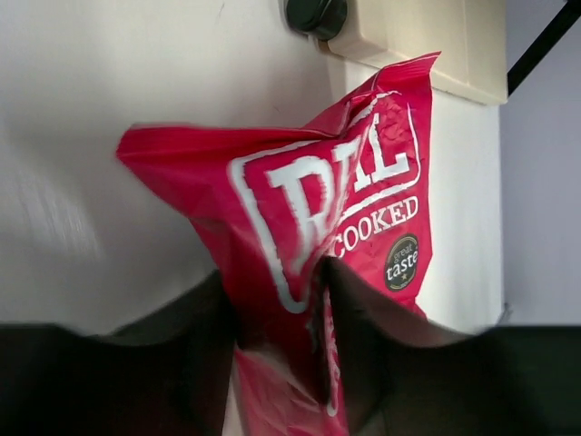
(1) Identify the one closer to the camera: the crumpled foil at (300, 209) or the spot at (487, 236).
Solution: the crumpled foil at (300, 209)
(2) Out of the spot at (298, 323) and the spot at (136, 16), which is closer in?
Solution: the spot at (298, 323)
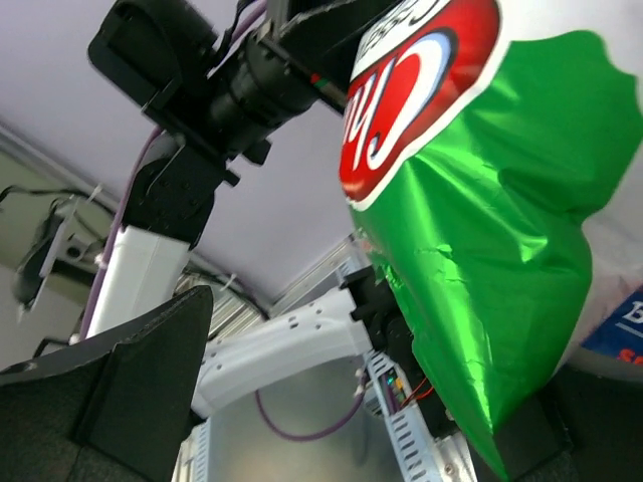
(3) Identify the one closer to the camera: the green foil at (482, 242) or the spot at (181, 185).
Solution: the green foil at (482, 242)
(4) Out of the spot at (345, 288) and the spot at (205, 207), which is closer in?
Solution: the spot at (205, 207)
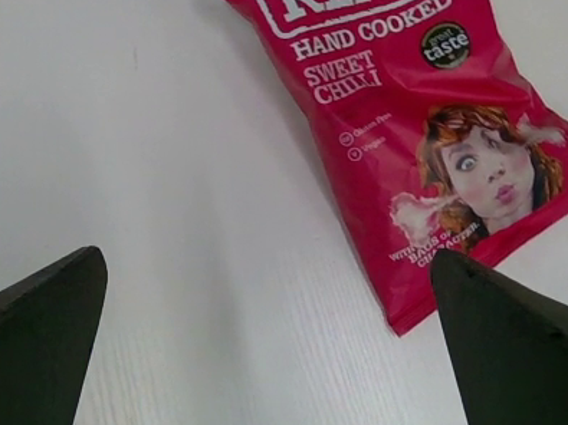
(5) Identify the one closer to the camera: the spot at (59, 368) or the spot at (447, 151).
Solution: the spot at (59, 368)
